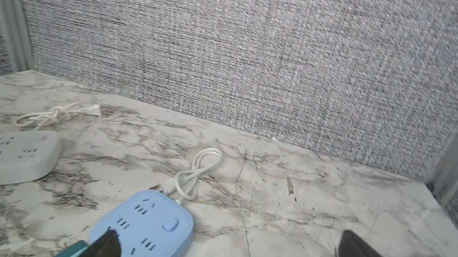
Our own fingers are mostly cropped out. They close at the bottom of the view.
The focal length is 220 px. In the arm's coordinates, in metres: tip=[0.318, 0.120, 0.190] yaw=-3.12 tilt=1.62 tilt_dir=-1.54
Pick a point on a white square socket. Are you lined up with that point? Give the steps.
White square socket: at (10, 157)
Where the gripper would land if lowered straight down: below the image
Error right in the image ≈ -0.307 m
Error up in the image ≈ 0.211 m
Image right, in the arm's axes = (cos(yaw), sin(yaw)) = (cos(-3.12), sin(-3.12)) = (-1.000, -0.022)
Image up, in the arm's axes = (-sin(yaw), cos(yaw)) = (0.022, -1.000)
Move = error right × image right + error up × image up = -0.307 × (-1.000, -0.022) + 0.211 × (0.022, -1.000) = (0.312, -0.204) m
New position = tip + move = (0.318, 0.120) + (0.312, -0.204) = (0.630, -0.084) m
Distance to move = √(0.312² + (-0.204)²) = 0.373 m
Lined up (within 0.02 m)? 0.373 ≥ 0.02, so no
